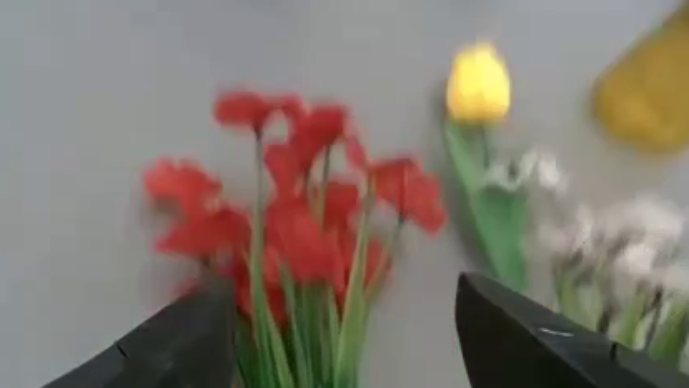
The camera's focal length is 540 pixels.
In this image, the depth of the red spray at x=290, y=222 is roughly 0.207 m.
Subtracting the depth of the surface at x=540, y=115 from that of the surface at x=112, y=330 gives -0.137 m.
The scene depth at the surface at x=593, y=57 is 0.385 m.
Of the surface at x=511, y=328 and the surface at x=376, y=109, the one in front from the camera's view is the surface at x=511, y=328.
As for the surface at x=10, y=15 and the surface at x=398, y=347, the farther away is the surface at x=10, y=15.
